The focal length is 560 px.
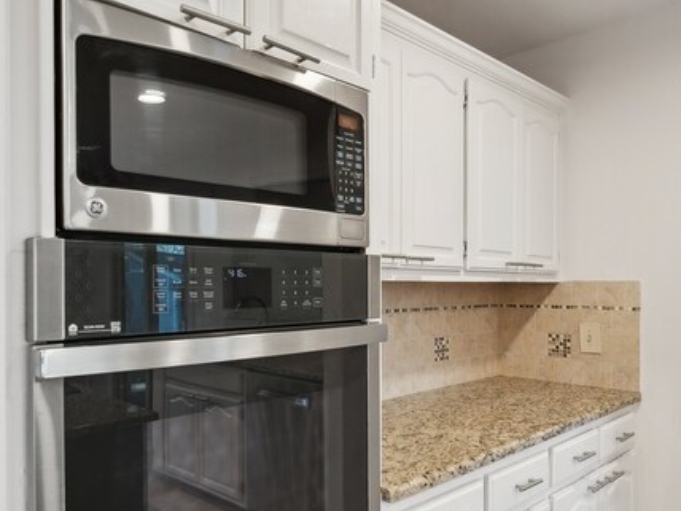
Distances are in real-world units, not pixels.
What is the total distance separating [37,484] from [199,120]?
1.89ft

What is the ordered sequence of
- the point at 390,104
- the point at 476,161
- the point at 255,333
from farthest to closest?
1. the point at 476,161
2. the point at 390,104
3. the point at 255,333

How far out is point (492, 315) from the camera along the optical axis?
2776 mm

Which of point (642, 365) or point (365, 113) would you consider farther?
point (642, 365)

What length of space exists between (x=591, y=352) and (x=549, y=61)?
1.35 m

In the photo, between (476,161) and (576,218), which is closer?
(476,161)

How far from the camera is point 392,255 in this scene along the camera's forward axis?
1.67 meters

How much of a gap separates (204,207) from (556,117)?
2122mm

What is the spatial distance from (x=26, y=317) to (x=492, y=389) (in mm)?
2061

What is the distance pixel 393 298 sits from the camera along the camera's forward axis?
7.24 ft

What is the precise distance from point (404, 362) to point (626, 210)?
115 centimetres

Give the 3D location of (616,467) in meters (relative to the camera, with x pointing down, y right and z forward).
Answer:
(0.83, 1.08, 2.19)

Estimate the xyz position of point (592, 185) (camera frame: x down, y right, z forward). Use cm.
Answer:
(-31, 111, 254)

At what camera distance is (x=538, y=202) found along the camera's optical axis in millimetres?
2402

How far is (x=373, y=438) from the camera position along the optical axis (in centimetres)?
117

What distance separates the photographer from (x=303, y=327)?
3.41ft

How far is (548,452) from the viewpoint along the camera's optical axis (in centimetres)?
179

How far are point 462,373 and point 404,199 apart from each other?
112 cm

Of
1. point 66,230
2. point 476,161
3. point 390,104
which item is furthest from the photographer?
point 476,161

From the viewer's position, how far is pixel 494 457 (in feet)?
4.97

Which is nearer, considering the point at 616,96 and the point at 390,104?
the point at 390,104

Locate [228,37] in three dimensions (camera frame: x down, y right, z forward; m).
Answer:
(-0.37, -0.19, 0.96)

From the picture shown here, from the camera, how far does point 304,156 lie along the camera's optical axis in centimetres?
106
